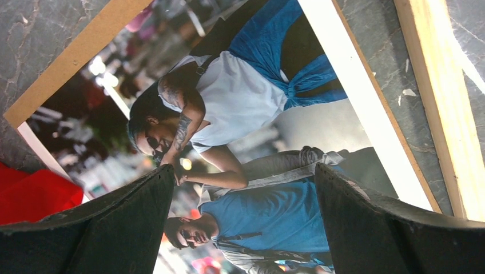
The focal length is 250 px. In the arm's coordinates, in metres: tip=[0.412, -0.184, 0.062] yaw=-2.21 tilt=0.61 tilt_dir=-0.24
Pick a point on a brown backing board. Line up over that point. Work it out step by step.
Brown backing board: pixel (74, 57)
Spot straight below the gripper: (259, 143)
Gap right in the picture ≈ -0.153 m
Gap up in the picture ≈ 0.065 m
Picture right, in the arm's axes = (cos(yaw), sin(yaw)) = (cos(-2.21), sin(-2.21)) = (-0.597, -0.803)
Picture up, in the arm's axes = (-sin(yaw), cos(yaw)) = (0.803, -0.597)
Move = gap right * picture right + gap up * picture up = -0.153 * (-0.597, -0.803) + 0.065 * (0.803, -0.597) = (0.144, 0.084) m
Target = tip + move = (0.412, -0.184) + (0.144, 0.084) = (0.556, -0.100) m
Length of the move = sqrt(0.144^2 + 0.084^2) = 0.167 m
Lined up to begin with (within 0.02 m)? 0.167 >= 0.02, so no
